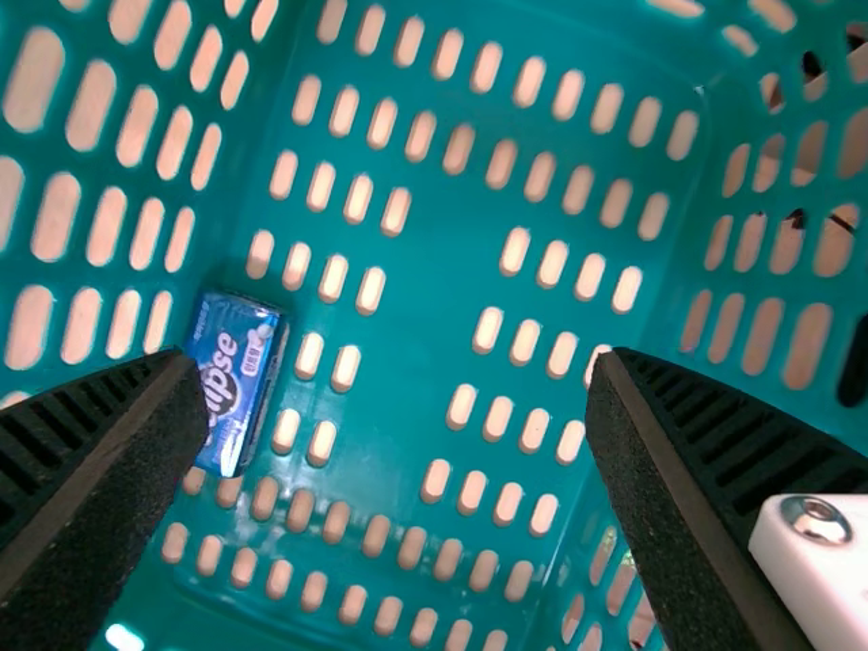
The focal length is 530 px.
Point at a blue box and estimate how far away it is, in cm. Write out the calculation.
Pixel: (238, 370)
Endpoints: (200, 467), (248, 299)
Size in the image = sqrt((248 - 200)^2 + (467 - 299)^2) = 175 px
Actual size ≈ 7.7 cm
Depth = focal length * actual size / size in the image = 530 * 7.7 / 175 = 23.3 cm
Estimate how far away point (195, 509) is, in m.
0.252
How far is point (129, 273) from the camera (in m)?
0.186
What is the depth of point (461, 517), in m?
0.249
